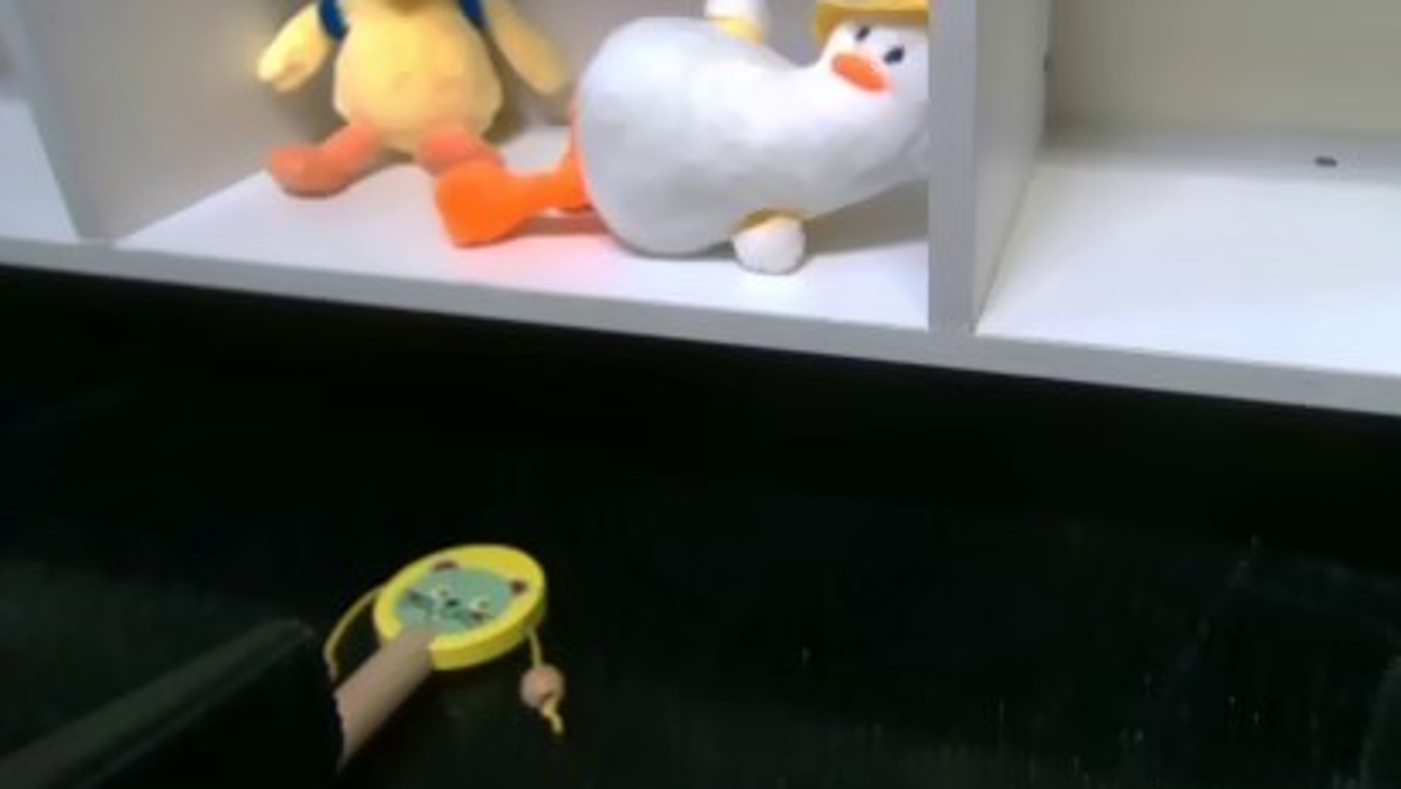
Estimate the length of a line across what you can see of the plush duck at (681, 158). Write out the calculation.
Actual span ≈ 7.5 cm
Endpoints: (681, 18), (681, 253)
Span in the image = 253 − 18 = 235 px
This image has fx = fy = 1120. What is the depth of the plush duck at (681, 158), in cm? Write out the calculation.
Depth = focal length × actual span ÷ span in the image = 1120 × 7.5 ÷ 235 = 35.7 cm
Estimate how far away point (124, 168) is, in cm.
39.9
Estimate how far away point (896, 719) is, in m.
0.31
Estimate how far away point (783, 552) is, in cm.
37.2
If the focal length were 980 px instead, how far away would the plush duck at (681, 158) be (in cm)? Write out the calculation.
Depth = focal length × actual span ÷ span in the image = 980 × 7.5 ÷ 235 = 31.3 cm
